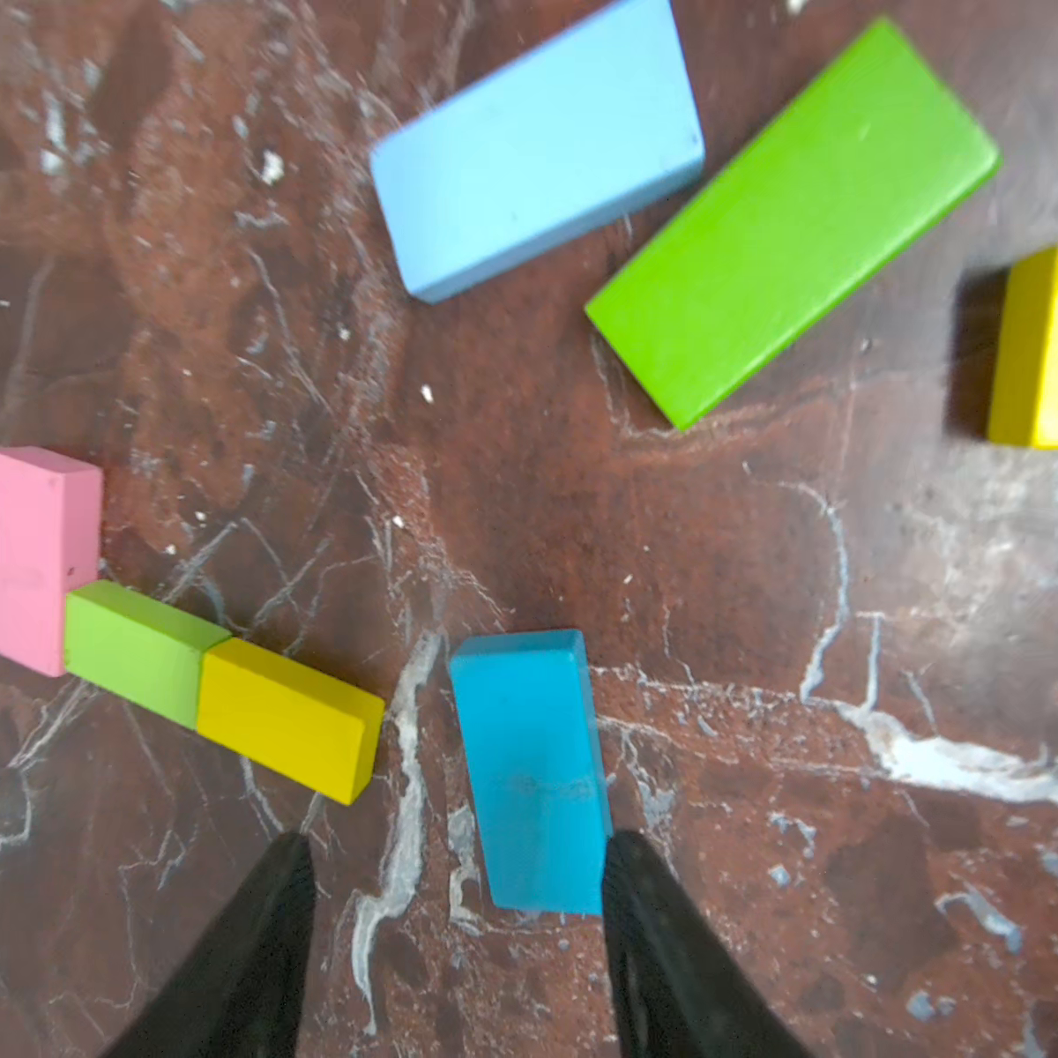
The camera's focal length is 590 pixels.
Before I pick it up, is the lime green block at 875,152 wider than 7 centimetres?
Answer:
no
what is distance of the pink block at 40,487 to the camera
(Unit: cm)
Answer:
16.8 centimetres
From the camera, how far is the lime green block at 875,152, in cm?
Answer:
9.6 centimetres
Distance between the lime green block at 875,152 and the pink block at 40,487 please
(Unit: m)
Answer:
0.205 metres
